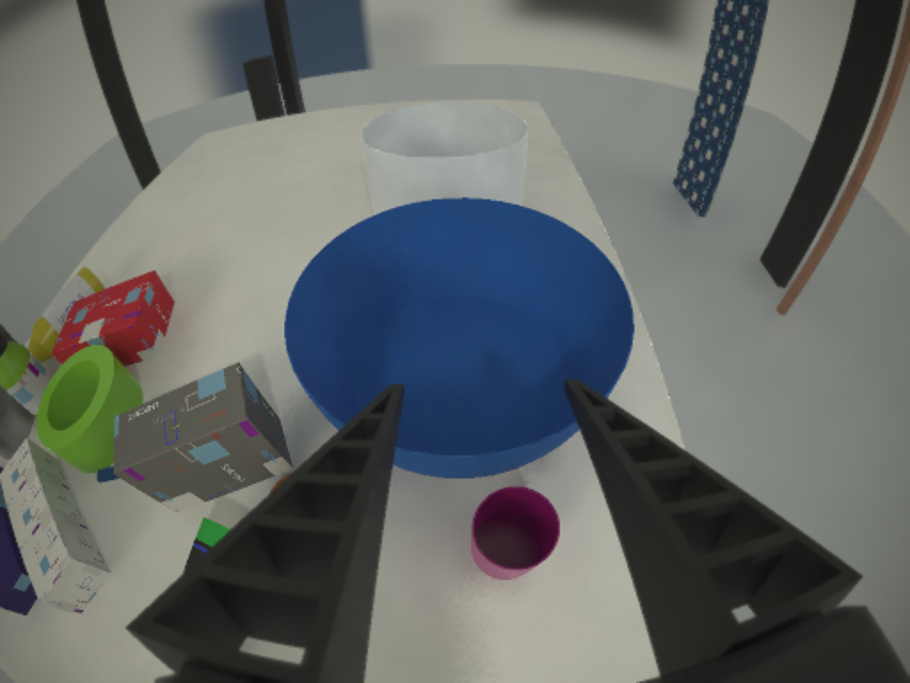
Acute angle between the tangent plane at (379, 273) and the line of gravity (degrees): 17
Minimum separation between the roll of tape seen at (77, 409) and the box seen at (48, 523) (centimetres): 1.7
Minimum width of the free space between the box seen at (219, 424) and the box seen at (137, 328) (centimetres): 12.6
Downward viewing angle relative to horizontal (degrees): 51
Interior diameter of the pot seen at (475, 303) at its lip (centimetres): 21.3
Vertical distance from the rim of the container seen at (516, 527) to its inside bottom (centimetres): 4.8
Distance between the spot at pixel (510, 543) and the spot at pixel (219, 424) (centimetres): 18.5
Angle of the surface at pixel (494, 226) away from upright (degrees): 8
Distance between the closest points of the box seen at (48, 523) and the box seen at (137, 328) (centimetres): 9.8
